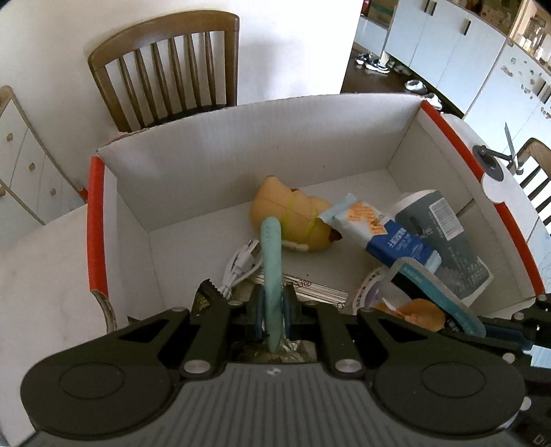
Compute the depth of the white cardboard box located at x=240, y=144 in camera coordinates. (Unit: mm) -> 167 millimeters.
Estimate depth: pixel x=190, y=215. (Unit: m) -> 0.216 meters.
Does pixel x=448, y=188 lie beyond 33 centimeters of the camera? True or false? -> False.
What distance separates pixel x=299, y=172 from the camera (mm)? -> 218 millimeters.
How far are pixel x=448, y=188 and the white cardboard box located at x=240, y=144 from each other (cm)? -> 17.8 centimeters.
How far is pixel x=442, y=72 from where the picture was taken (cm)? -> 136.7 centimeters.
